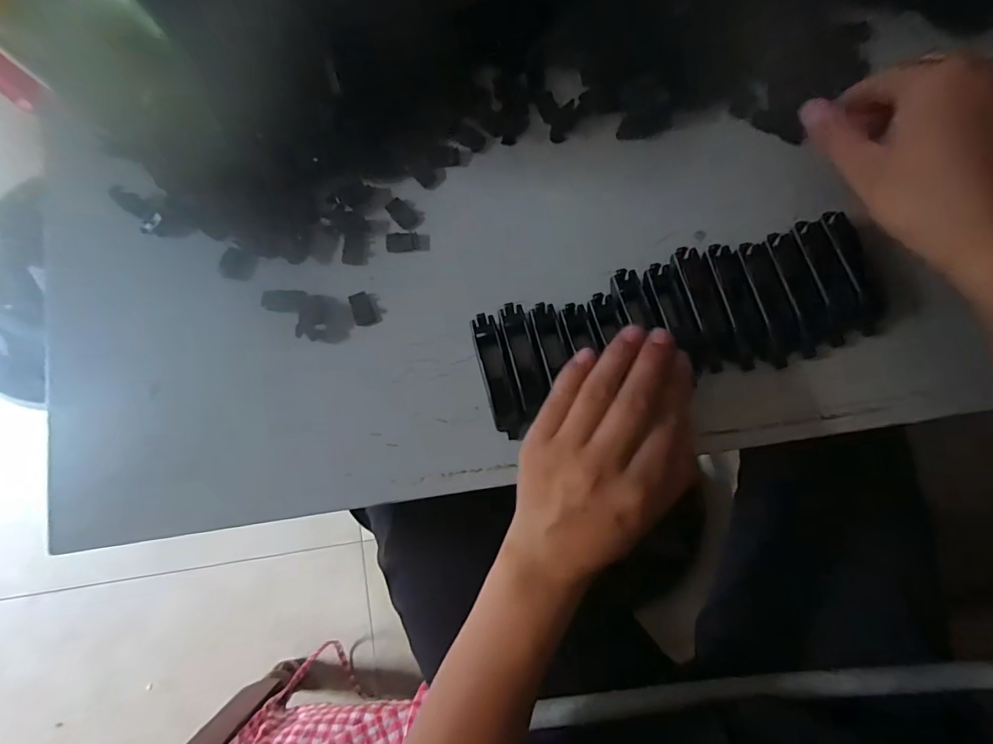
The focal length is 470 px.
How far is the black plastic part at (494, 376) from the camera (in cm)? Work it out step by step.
Edge pixels: (483, 313), (514, 440)
Real span ≈ 7.8 cm
Span in the image = √((514 - 483)² + (440 - 313)²) = 131 px
Depth = focal length × real span / span in the image = 470 × 7.8 / 131 = 28.0 cm
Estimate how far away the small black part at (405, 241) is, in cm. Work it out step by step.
Edge pixels: (385, 243), (429, 241)
Real span ≈ 2.9 cm
Span in the image = √((429 - 385)² + (243 - 241)²) = 44 px
Depth = focal length × real span / span in the image = 470 × 2.9 / 44 = 31.0 cm
